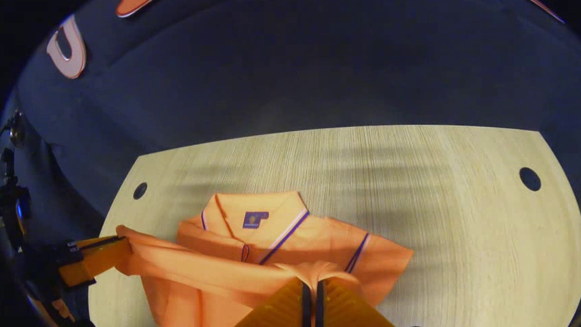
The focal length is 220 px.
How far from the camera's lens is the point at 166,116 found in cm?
41.2

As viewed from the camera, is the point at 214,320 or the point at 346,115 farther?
the point at 346,115

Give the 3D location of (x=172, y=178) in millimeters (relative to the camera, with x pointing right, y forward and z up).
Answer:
(-272, 451, -31)

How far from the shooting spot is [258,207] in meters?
0.323

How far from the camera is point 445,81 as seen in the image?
0.254 meters

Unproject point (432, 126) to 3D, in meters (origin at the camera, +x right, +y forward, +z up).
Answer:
(0.269, 0.353, 0.089)

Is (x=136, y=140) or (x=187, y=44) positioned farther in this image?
(x=136, y=140)

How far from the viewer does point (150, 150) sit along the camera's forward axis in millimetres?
538

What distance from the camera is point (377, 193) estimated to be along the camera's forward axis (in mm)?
292

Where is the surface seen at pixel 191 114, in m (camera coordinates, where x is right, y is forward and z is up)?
(-0.203, 0.409, 0.117)

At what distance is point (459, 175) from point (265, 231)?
314 millimetres

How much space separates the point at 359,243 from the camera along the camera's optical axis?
24.4 cm

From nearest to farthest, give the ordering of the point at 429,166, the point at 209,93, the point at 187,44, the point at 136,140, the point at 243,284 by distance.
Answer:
the point at 243,284
the point at 187,44
the point at 429,166
the point at 209,93
the point at 136,140

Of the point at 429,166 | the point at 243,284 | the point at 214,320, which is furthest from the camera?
the point at 429,166

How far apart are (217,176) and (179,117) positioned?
0.564 ft

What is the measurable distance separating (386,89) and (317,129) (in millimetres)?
163

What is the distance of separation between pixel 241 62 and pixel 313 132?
0.670ft

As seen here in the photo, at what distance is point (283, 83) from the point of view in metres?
0.325

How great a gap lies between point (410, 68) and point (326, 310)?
0.333 m

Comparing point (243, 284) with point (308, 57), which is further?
point (308, 57)

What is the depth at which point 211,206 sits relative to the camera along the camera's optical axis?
0.339m

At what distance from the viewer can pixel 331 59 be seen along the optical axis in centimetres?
27.1

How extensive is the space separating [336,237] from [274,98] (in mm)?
265
